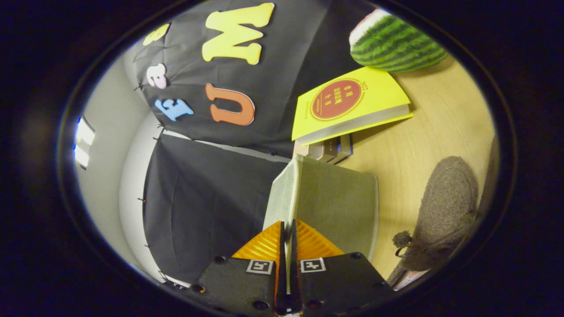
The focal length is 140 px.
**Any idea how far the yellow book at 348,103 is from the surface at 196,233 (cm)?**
122.6 centimetres.

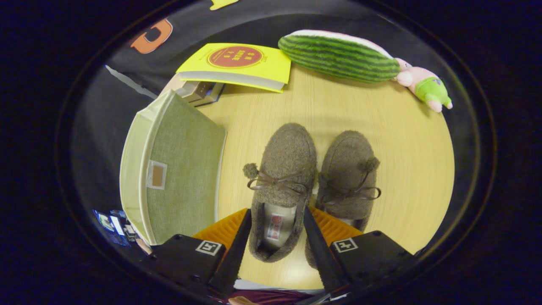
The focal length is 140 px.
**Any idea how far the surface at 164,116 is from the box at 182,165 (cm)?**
9.1 centimetres.

